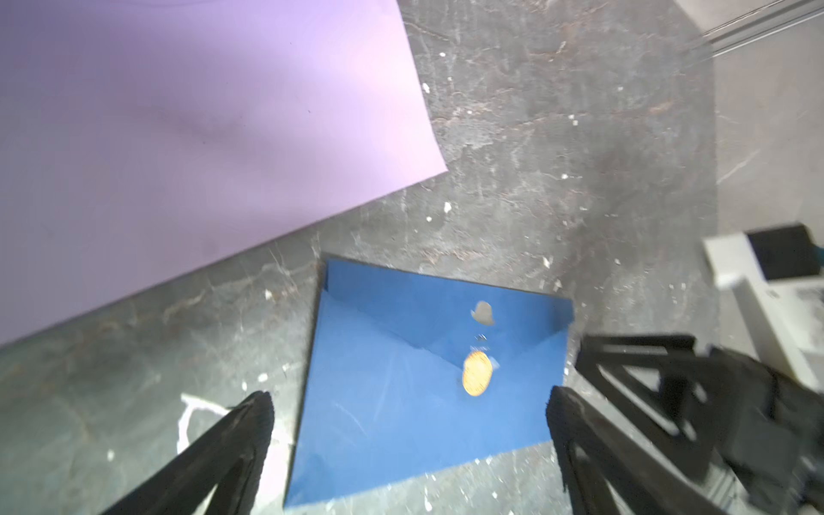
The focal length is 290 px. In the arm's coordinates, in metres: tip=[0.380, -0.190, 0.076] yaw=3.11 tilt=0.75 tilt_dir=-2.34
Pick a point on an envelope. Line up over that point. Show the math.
Envelope: pixel (393, 422)
Spot straight below the gripper: (347, 359)
Error right in the image ≈ 0.028 m
Error up in the image ≈ -0.038 m
Image right, in the arm's axes = (cos(yaw), sin(yaw)) = (cos(3.11), sin(3.11)) = (-1.000, 0.032)
Image up, in the arm's axes = (-sin(yaw), cos(yaw)) = (-0.032, -1.000)
Move = error right × image right + error up × image up = 0.028 × (-1.000, 0.032) + (-0.038) × (-0.032, -1.000) = (-0.027, 0.039) m
New position = tip + move = (0.380, -0.190) + (-0.027, 0.039) = (0.353, -0.151) m
Length of the move = √((-0.027)² + 0.039²) = 0.047 m
Lined up already (within 0.02 m)? 0.047 ≥ 0.02, so no
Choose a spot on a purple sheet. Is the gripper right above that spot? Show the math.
Purple sheet: pixel (198, 125)
Spot straight below the gripper: (347, 359)
Error right in the image ≈ -0.064 m
Error up in the image ≈ 0.097 m
Image right, in the arm's axes = (cos(yaw), sin(yaw)) = (cos(3.11), sin(3.11)) = (-1.000, 0.032)
Image up, in the arm's axes = (-sin(yaw), cos(yaw)) = (-0.032, -1.000)
Move = error right × image right + error up × image up = -0.064 × (-1.000, 0.032) + 0.097 × (-0.032, -1.000) = (0.061, -0.099) m
New position = tip + move = (0.380, -0.190) + (0.061, -0.099) = (0.441, -0.289) m
Length of the move = √(0.061² + (-0.099)²) = 0.116 m
Lined up (within 0.02 m)? 0.116 ≥ 0.02, so no
